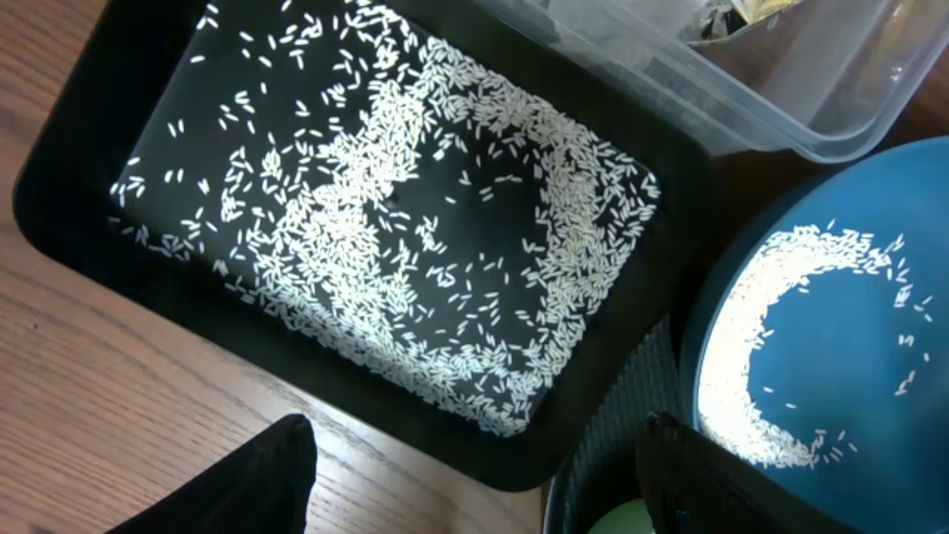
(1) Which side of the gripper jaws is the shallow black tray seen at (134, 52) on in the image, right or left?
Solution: left
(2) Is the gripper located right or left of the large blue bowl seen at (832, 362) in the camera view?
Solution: left
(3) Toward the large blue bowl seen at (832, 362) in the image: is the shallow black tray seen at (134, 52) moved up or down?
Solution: down
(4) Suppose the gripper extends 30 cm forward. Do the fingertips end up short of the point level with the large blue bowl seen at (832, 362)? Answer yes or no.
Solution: no
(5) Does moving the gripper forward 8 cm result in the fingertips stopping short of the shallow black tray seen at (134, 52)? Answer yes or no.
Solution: yes
